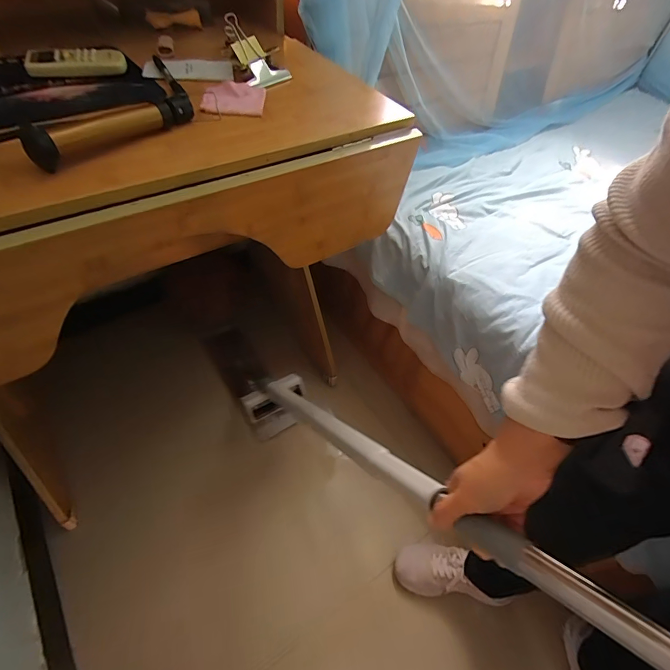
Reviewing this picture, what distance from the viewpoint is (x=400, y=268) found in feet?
2.91

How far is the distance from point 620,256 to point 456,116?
3.489ft

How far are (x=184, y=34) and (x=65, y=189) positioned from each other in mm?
467

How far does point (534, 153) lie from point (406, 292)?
684mm

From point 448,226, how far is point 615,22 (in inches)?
49.76

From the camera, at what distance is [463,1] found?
3.214ft

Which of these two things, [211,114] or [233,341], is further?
[233,341]

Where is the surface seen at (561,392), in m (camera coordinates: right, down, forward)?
(0.173, 0.044, 0.303)

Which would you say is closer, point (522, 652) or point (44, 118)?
point (44, 118)

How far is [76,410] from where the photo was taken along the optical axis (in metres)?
1.02

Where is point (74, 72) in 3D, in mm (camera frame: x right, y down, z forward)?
(-358, -361, 545)

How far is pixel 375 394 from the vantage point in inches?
42.97

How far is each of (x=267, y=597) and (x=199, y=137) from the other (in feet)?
3.62

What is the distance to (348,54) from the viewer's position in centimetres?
83.4

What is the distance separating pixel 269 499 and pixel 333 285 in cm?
68.8

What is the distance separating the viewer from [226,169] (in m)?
0.47

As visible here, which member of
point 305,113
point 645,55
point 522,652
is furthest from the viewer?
point 645,55

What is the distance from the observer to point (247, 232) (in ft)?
1.74

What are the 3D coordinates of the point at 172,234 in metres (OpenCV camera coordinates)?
(-0.190, -0.117, 0.465)

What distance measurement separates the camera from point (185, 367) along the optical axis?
118.7cm

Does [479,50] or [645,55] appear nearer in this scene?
[479,50]

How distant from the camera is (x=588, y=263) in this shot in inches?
11.76

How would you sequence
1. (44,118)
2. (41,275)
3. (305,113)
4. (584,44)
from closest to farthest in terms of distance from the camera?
(41,275)
(44,118)
(305,113)
(584,44)
